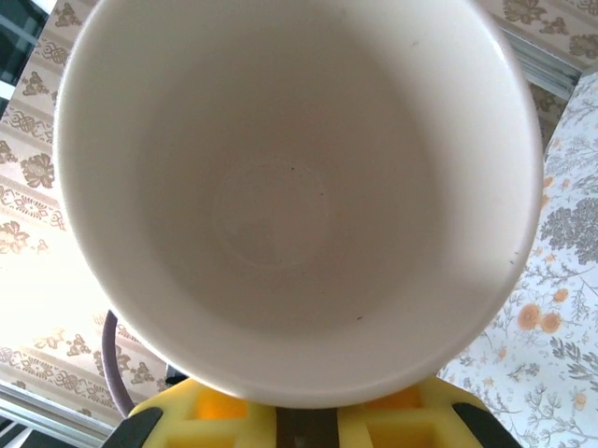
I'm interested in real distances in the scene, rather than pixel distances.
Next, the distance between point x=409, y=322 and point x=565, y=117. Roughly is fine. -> 760 millimetres
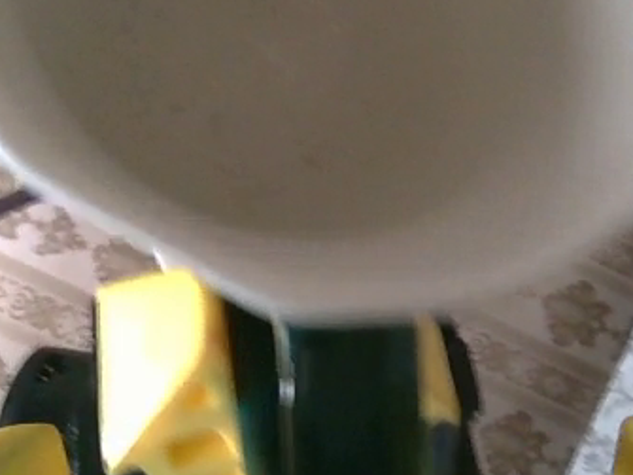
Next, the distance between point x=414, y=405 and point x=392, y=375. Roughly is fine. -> 5 millimetres
